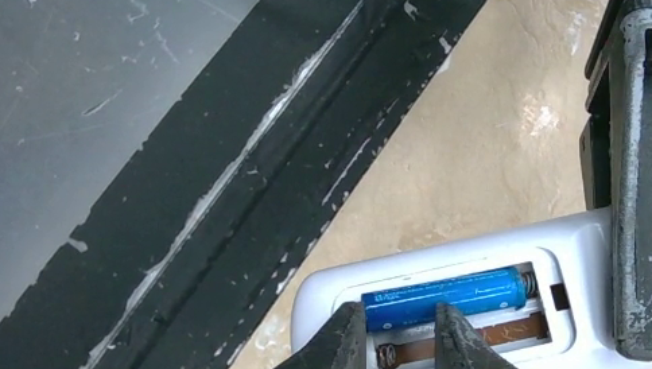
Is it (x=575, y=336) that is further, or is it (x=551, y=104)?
(x=551, y=104)

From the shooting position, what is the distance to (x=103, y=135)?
0.342m

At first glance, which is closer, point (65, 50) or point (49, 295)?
point (49, 295)

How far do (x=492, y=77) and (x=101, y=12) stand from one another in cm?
22.7

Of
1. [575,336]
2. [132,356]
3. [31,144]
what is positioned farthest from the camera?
[31,144]

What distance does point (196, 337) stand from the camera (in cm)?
32.1

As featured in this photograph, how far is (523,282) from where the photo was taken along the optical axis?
0.473 ft

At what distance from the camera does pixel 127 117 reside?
0.343 m

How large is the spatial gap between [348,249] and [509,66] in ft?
0.480

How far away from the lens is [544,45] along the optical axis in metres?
0.346

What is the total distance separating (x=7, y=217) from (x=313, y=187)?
162 mm

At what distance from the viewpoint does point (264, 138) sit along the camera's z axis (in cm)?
33.9

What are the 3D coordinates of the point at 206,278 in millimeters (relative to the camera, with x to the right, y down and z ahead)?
(-63, 51, 326)

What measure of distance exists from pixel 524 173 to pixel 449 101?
6.1cm

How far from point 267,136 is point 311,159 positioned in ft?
0.092

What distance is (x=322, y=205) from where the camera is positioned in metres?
0.332

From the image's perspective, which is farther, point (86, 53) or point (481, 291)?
point (86, 53)

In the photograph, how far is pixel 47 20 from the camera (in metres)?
0.354

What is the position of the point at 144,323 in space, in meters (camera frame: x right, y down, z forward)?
(-0.095, 0.074, 0.323)

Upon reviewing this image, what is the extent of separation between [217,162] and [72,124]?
8.1 cm

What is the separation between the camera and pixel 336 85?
34.5 cm

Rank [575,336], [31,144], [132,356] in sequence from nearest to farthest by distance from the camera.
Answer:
[575,336] < [132,356] < [31,144]

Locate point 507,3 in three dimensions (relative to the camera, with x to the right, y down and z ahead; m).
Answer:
(0.111, -0.111, 0.351)
